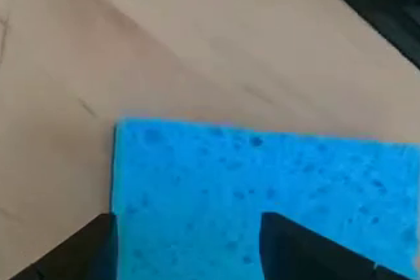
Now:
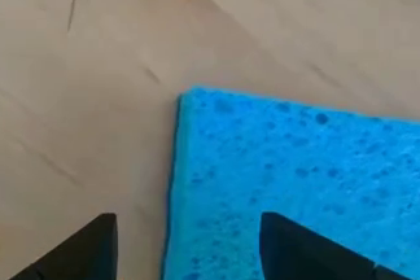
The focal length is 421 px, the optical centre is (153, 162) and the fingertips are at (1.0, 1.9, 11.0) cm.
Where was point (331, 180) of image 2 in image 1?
[269, 201]
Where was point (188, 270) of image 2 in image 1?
out of view
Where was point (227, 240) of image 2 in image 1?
[166, 268]
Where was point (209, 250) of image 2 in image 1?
[147, 279]
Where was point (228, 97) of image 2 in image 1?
[160, 126]
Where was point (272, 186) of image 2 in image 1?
[210, 210]
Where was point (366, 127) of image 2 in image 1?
[301, 147]
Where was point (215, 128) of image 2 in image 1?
[147, 158]
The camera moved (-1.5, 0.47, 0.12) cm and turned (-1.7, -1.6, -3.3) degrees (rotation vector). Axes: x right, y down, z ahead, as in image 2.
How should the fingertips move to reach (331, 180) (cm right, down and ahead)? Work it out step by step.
Same point in image 1: (269, 201)
Lens distortion: small
Without the rotation = (269, 201) rotated by (1.7, 1.6, 3.3) degrees = (279, 196)
Parallax in x = 279 - 331 = -52 px
Pixels from centre = 279 - 153 = 126 px
Depth = (focal length × move right - pixels from centre × move ahead) / parallax = (421 × (-1.5) - 126 × 0.12) / (-52) = (-631.5 - 15.12) / (-52) = -646.62 / (-52) = 12.4 cm
Right of the camera = (x - centre x) × depth / focal length = (331 - 153) × 12.4 / 421 = 5.2 cm
Down from the camera = (y - centre y) × depth / focal length = (180 - 162) × 12.4 / 421 = 0.5 cm
From the fingertips = (right, down, depth) - fingertips = (5.2, 0.5, 12.4) - (1.0, 1.9, 11.0) = (4.2, -1.4, 1.4) cm
Would the fingertips close on that exact spot? no
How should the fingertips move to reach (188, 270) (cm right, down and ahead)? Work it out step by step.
Same point in image 1: out of view, so can't triangulate
Depth ≈ 11.3 cm
Right of the camera = (x - centre x) × depth / focal length = (188 - 153) × 11.3 / 421 = 0.9 cm
Down from the camera = (y - centre y) × depth / focal length = (270 - 162) × 11.3 / 421 = 2.9 cm
From the fingertips = (right, down, depth) - fingertips = (0.9, 2.9, 11.3) - (1.0, 1.9, 11.0) = (-0.1, 1.0, 0.3) cm
Would the fingertips close on that exact spot? maybe
